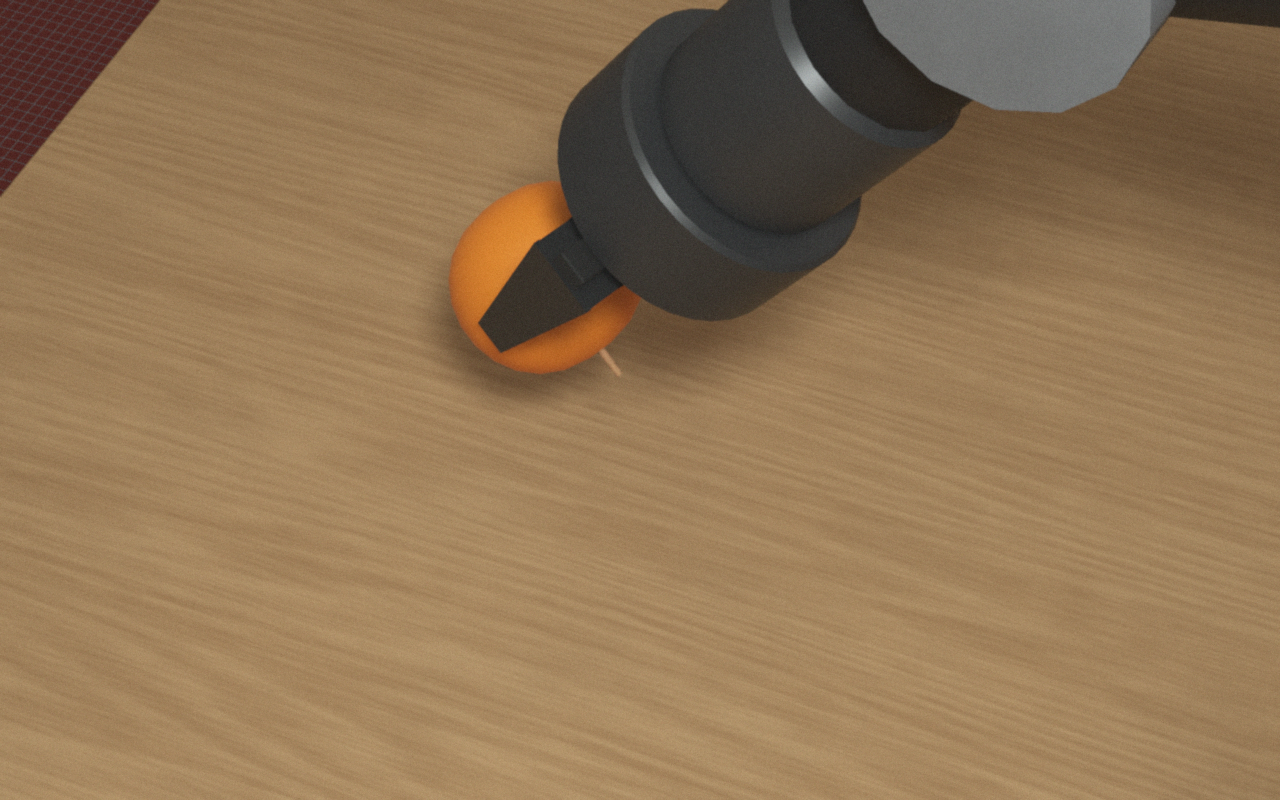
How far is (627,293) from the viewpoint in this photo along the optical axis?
0.602 meters

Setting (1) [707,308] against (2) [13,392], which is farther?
(2) [13,392]

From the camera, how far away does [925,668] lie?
24.88 inches

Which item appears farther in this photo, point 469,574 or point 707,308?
point 469,574

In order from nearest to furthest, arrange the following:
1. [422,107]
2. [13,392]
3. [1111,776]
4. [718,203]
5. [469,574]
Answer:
1. [718,203]
2. [1111,776]
3. [469,574]
4. [13,392]
5. [422,107]

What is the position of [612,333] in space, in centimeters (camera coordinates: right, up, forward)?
(-0.9, 2.1, 60.7)

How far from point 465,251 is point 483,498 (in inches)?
4.19

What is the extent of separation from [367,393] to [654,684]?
15.8cm

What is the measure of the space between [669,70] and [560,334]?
106mm

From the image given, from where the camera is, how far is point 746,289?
0.534 meters

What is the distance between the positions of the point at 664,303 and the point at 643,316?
18.4 centimetres

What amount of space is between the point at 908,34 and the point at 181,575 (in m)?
0.329

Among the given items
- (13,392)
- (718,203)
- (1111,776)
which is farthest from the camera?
(13,392)

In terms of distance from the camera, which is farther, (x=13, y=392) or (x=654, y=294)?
(x=13, y=392)

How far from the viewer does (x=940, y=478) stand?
0.681 metres

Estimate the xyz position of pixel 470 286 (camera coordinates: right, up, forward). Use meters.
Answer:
(-0.052, 0.035, 0.597)

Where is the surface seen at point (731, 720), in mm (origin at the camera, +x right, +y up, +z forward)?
(29, -103, 618)

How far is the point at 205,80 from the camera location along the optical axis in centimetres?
80.0

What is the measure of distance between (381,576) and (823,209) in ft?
0.722

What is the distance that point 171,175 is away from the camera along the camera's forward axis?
76.5 centimetres

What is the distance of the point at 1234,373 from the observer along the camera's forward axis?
2.347 feet

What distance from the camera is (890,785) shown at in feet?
1.985

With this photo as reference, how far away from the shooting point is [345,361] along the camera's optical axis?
70.7cm
